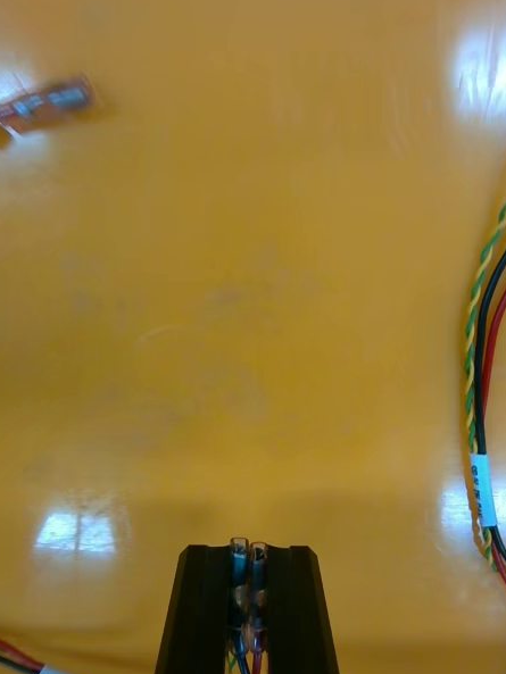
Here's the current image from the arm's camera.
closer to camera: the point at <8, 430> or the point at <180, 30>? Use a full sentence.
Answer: The nearer to the camera, of the point at <8, 430> and the point at <180, 30>, is the point at <180, 30>.
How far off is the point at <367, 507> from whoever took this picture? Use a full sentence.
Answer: Relative to the camera, the point at <367, 507> sits at a depth of 5.1 inches.
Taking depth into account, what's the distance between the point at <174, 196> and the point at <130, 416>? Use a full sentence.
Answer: A string stretched from the point at <174, 196> to the point at <130, 416> would measure 2.4 inches.
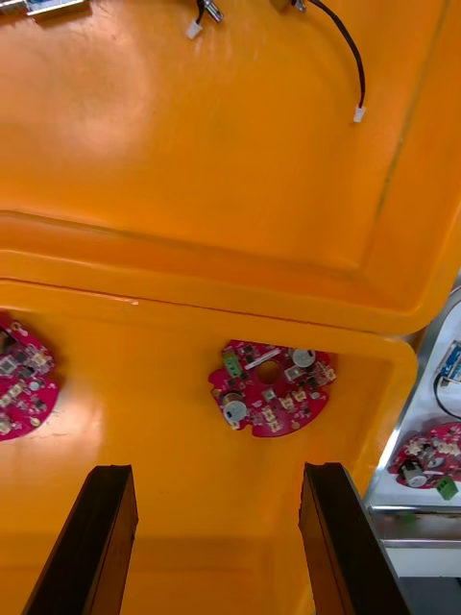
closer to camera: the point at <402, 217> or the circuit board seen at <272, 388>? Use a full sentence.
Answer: The nearer to the camera, of the point at <402, 217> and the circuit board seen at <272, 388>, is the point at <402, 217>.
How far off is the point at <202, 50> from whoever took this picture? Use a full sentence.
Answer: Relative to the camera, the point at <202, 50> sits at a depth of 8.4 inches.
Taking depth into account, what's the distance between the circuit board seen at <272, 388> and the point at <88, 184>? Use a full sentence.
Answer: A string stretched from the circuit board seen at <272, 388> to the point at <88, 184> would measure 7.5 inches.
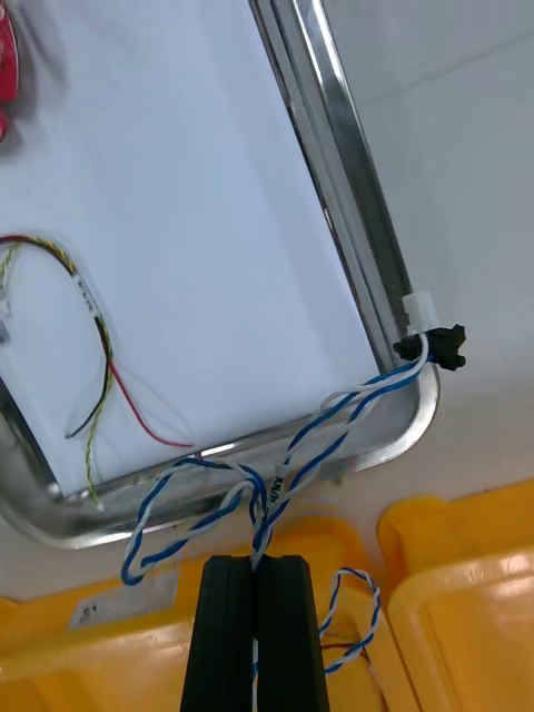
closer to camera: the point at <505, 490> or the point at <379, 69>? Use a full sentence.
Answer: The nearer to the camera, of the point at <505, 490> and the point at <379, 69>, is the point at <379, 69>.
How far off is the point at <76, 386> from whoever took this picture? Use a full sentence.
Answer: Relative to the camera, the point at <76, 386> sits at a depth of 10.2 inches.
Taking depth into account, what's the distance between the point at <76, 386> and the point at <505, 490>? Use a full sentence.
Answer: A string stretched from the point at <76, 386> to the point at <505, 490> would measure 10.3 inches.
